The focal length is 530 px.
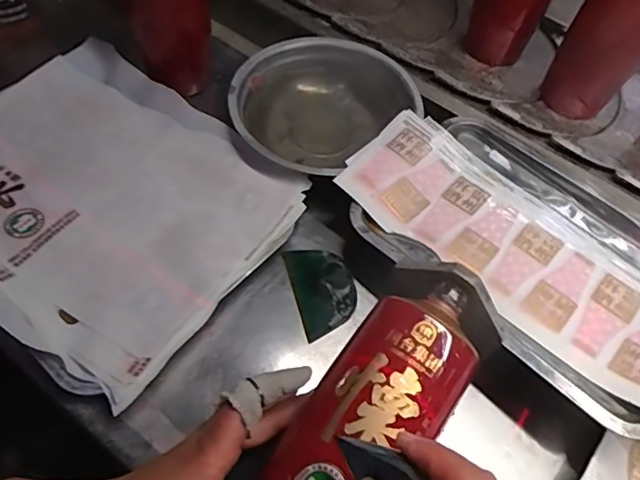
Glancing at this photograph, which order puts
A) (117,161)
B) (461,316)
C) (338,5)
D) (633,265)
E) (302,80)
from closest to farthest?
(461,316) → (633,265) → (117,161) → (302,80) → (338,5)

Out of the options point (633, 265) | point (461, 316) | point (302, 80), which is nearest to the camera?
point (461, 316)

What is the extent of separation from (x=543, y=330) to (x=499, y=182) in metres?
0.163

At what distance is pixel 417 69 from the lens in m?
0.647

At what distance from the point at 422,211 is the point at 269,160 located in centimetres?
16.2

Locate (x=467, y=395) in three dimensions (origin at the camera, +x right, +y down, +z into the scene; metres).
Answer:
(0.128, 0.135, 0.456)

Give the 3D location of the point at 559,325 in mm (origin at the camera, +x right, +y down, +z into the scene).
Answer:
(204, 73, 449)

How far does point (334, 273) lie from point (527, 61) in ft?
1.327

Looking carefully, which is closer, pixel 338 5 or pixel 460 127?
pixel 460 127

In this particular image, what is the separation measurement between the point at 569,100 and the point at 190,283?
18.74 inches

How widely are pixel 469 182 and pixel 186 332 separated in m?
0.308

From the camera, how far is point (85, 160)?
0.561 metres

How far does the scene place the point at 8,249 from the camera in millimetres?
484

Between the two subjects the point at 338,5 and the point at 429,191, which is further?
the point at 338,5

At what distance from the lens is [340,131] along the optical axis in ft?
2.027

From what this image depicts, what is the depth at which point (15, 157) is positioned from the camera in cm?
54.1

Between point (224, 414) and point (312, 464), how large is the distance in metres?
0.063

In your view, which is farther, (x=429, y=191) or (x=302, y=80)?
(x=302, y=80)

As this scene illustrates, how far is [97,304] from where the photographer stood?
470mm

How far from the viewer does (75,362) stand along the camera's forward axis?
42.8cm

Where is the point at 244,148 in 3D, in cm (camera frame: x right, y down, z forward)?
(-7.8, -9.5, 54.4)

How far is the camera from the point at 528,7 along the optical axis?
0.612m

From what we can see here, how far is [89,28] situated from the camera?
0.621m
